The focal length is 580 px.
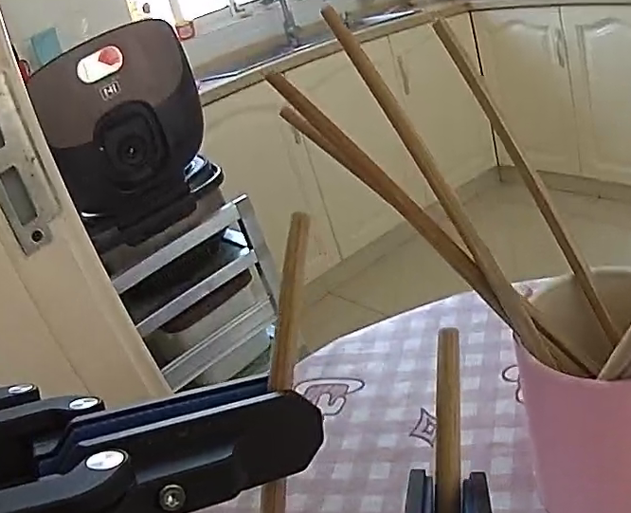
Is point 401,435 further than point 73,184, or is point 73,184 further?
point 73,184

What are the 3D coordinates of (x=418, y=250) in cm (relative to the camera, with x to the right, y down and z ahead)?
(35.8, -2.1, 203.1)

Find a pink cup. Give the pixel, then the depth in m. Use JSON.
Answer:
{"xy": [611, 448], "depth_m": 0.201}

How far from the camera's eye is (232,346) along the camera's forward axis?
1.050m

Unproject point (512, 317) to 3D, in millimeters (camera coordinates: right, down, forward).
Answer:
(73, 22, 210)

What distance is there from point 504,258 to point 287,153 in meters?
0.759

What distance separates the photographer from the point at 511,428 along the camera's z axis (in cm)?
31.8

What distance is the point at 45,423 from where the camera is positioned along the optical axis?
117 millimetres

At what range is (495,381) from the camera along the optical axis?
357 millimetres

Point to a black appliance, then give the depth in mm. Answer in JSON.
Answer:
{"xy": [123, 125], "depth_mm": 835}

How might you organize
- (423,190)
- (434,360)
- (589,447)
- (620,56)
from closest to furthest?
(589,447), (434,360), (620,56), (423,190)

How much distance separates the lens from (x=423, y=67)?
198.3 centimetres

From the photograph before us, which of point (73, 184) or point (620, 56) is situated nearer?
point (73, 184)

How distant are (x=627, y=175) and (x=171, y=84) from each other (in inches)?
64.51

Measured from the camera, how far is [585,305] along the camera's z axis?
0.244 metres

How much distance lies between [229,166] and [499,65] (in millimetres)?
1125

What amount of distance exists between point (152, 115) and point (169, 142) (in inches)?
2.10

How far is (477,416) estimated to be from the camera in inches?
13.24

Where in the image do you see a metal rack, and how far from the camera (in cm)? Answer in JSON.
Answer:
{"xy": [189, 286], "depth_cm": 99.0}

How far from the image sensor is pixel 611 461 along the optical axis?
0.674ft
